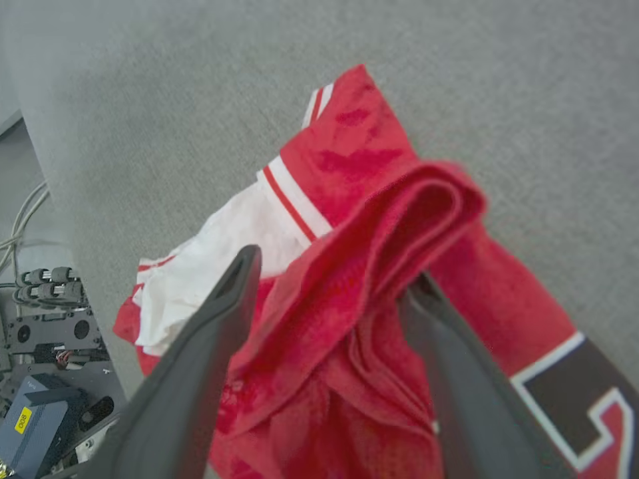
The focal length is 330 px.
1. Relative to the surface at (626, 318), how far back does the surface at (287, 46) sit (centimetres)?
around 8.0 cm
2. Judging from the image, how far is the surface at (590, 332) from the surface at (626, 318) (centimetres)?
around 1.5 cm
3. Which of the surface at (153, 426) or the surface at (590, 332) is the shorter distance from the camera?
the surface at (153, 426)
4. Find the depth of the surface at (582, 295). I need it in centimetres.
around 13.1 cm
